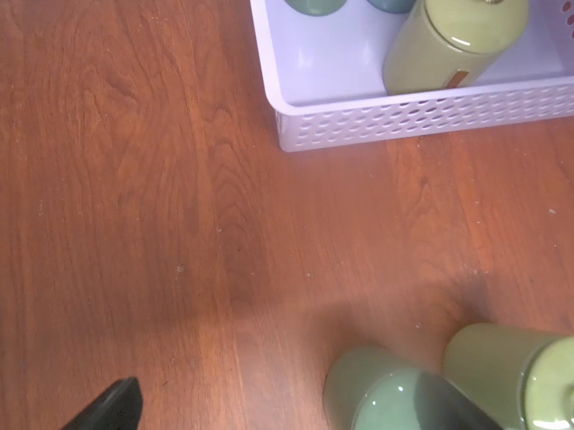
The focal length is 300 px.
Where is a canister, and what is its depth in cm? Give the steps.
Position in the image: (469, 15)
Edges: (412, 9), (498, 56)
Apparent size = sqrt((498 - 412)**2 + (56 - 9)**2) = 98 px
Actual size ~ 7.1 cm
Distance from the camera = focal length * actual size / apparent size = 300 * 7.1 / 98 = 21.7 cm
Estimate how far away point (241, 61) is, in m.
0.29
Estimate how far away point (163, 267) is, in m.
0.25
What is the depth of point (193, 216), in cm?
26.4
